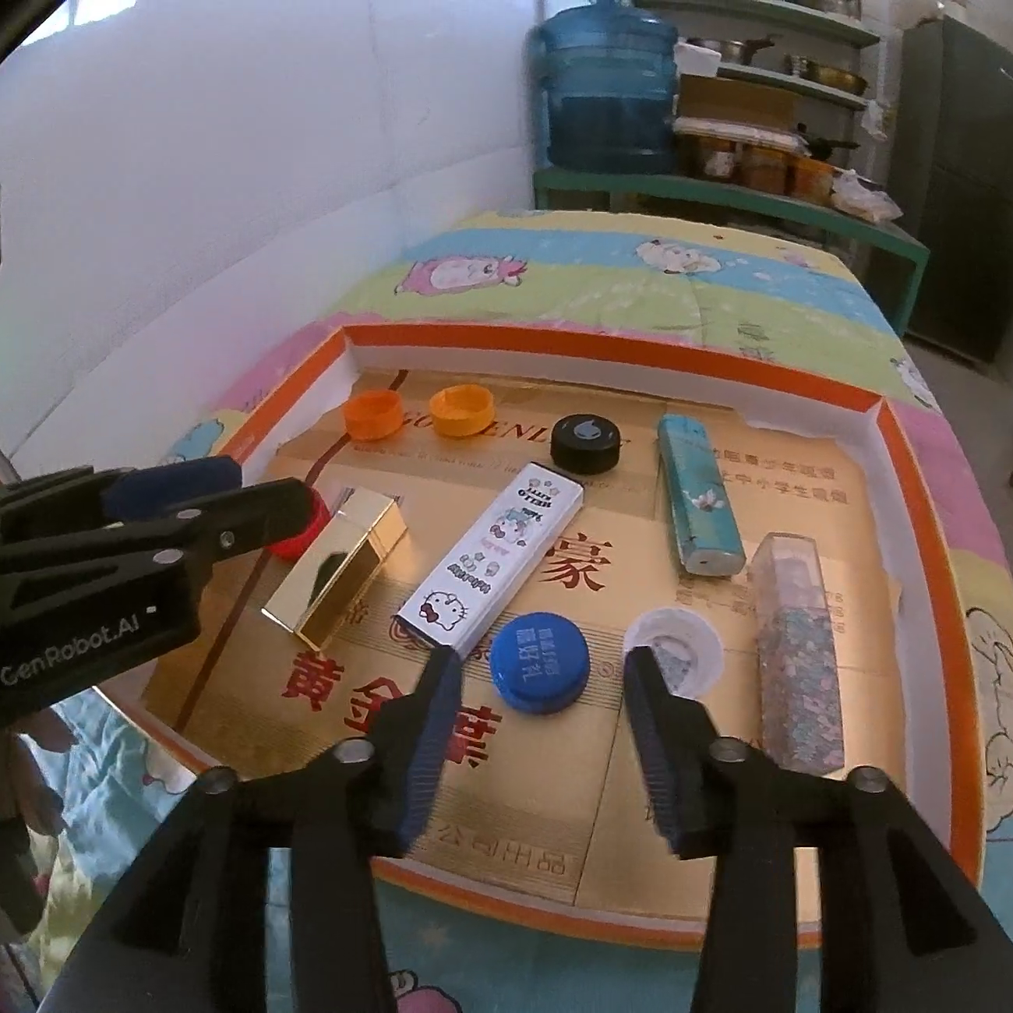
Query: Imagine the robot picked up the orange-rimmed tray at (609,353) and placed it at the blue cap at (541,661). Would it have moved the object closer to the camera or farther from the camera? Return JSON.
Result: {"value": "closer"}
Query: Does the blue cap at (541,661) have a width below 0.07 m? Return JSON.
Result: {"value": true}
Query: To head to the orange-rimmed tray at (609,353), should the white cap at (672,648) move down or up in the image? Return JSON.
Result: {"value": "up"}
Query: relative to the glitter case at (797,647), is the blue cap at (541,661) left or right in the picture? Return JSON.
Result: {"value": "left"}
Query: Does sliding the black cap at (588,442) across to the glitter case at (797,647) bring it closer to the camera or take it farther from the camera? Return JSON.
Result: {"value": "closer"}
